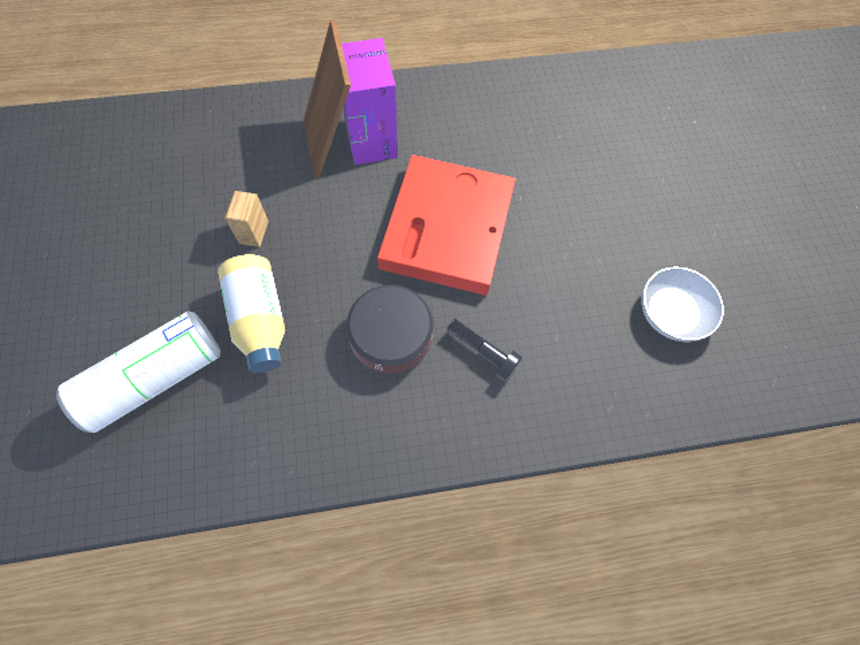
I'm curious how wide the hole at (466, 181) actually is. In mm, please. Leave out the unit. 25
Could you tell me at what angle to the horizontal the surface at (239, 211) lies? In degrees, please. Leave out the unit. 1
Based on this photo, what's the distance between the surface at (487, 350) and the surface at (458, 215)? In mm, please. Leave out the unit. 155
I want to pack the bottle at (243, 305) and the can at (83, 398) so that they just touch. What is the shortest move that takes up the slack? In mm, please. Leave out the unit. 14
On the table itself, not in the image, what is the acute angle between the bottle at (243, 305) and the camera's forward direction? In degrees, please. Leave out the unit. 22
